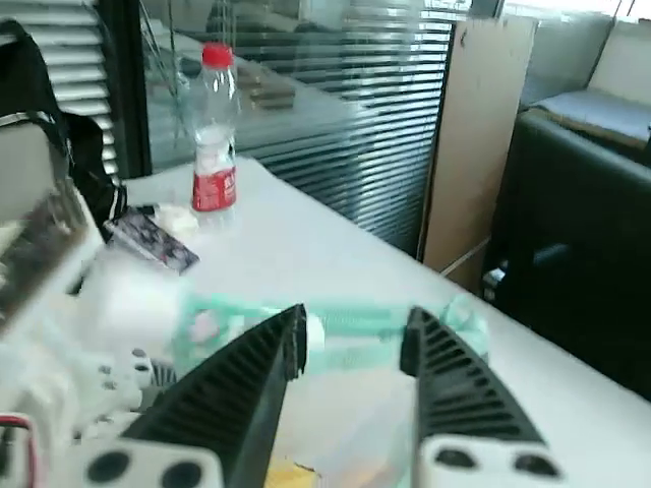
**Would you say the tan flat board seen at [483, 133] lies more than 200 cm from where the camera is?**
nope

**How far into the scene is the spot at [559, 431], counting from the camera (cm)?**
It's roughly 40.9 cm from the lens.

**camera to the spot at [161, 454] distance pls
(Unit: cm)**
7.6 cm or so.

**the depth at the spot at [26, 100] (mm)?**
Close to 384 mm.

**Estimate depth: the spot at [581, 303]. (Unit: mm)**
Around 621 mm.

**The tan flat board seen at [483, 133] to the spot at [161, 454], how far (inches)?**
That's roughly 49.7 in.

